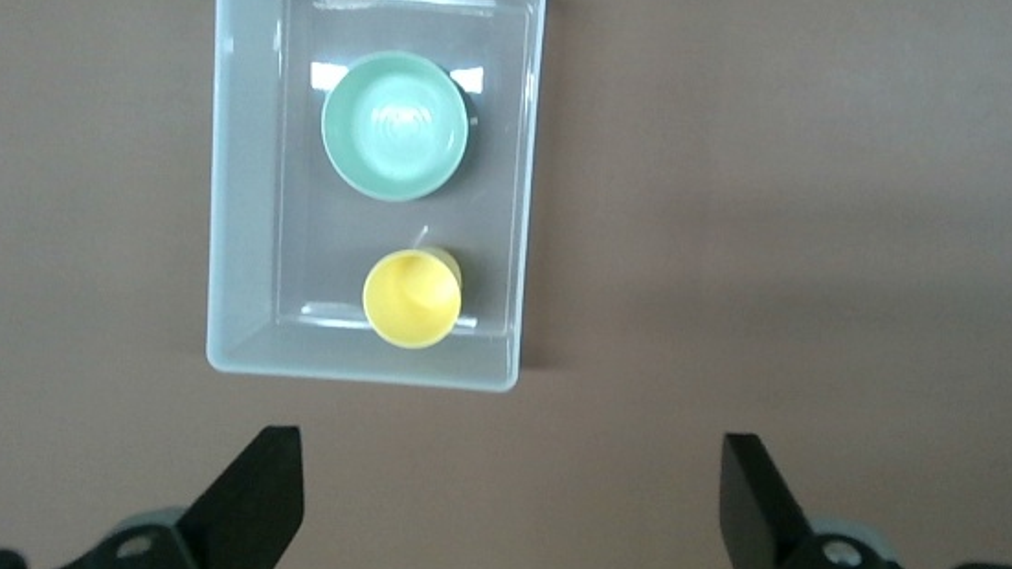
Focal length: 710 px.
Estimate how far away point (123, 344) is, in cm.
64.7
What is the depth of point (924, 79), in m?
0.629
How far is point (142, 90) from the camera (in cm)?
62.5
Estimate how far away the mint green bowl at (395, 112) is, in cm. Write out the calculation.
Actual span ≈ 12.5 cm
Edges: (344, 179), (448, 75)
Span in pixels = √((448 − 344)² + (179 − 75)²) = 147 px
Distance from the camera = focal length × actual span / span in pixels = 710 × 12.5 / 147 = 60.4 cm
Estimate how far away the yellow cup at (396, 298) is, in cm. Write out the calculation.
Actual span ≈ 7.8 cm
Edges: (362, 298), (460, 298)
Span in pixels = 460 − 362 = 98 px
Distance from the camera = focal length × actual span / span in pixels = 710 × 7.8 / 98 = 56.5 cm
